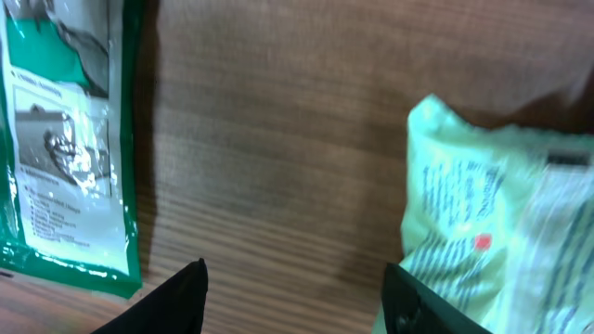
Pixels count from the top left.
What forward advance puts the fingertips level with the packet at (x=69, y=228)? Answer: 5.7 centimetres
left or right for the packet at (x=69, y=228) Answer: left
